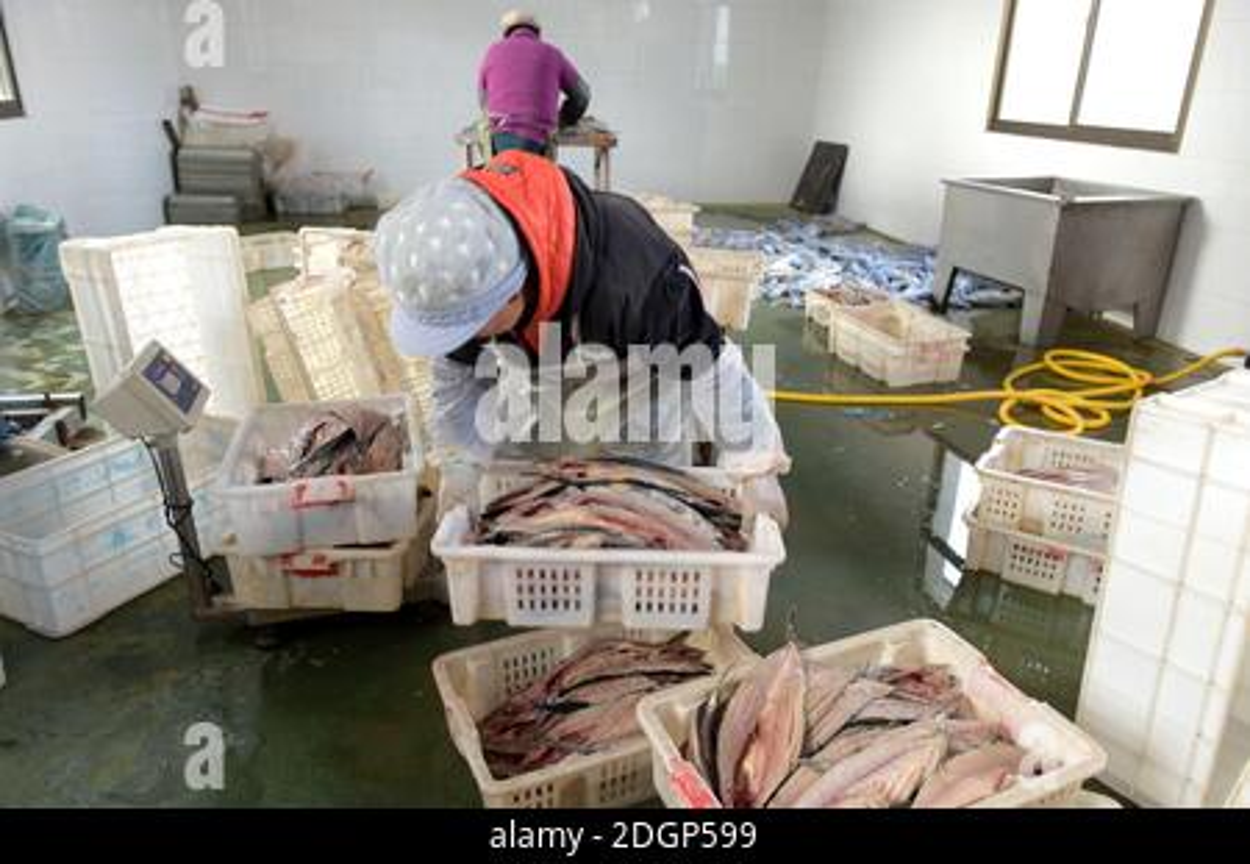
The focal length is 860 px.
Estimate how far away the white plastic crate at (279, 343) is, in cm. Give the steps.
Endpoints: (255, 299), (300, 402)
Physical size: about 40.6 cm
Apparent size = sqrt((300 - 255)^2 + (402 - 299)^2) = 112 px
Distance = focal length * physical size / apparent size = 860 * 40.6 / 112 = 311.8 cm
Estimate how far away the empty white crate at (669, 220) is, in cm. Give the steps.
Endpoints: (636, 197), (698, 213)
Physical size: about 35.4 cm
Apparent size = sqrt((698 - 636)^2 + (213 - 197)^2) = 64 px
Distance = focal length * physical size / apparent size = 860 * 35.4 / 64 = 475.7 cm
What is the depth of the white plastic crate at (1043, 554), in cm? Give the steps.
Endpoints: (967, 541), (1100, 581)
Physical size: about 39.0 cm
Apparent size = sqrt((1100 - 967)^2 + (581 - 541)^2) = 139 px
Distance = focal length * physical size / apparent size = 860 * 39.0 / 139 = 241.3 cm
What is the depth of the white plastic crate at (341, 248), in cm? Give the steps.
Endpoints: (296, 252), (373, 252)
Physical size: about 30.7 cm
Apparent size = 373 - 296 = 77 px
Distance = focal length * physical size / apparent size = 860 * 30.7 / 77 = 342.9 cm
